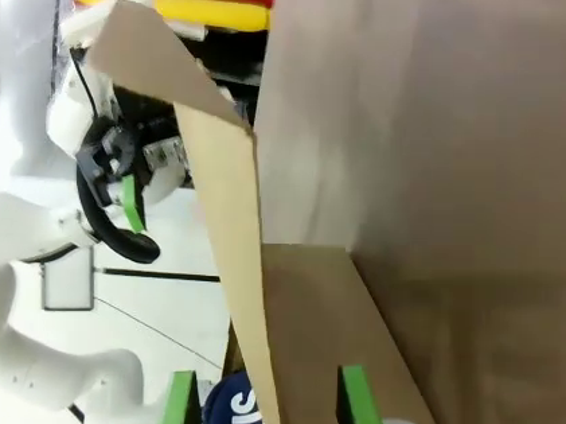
How far is pixel [471, 412] from where the picture was taken?
[A] 430 millimeters
[B] 152 millimeters
[C] 304 millimeters
[D] 215 millimeters
[D]
i need the depth for pixel [475, 392]
[A] 106 millimeters
[B] 215 millimeters
[B]
depth from camera for pixel [508, 61]
[A] 207 millimeters
[B] 388 millimeters
[A]
I'd like the distance from the camera to pixel [402, 349].
[A] 291 millimeters
[B] 603 millimeters
[C] 140 millimeters
[A]
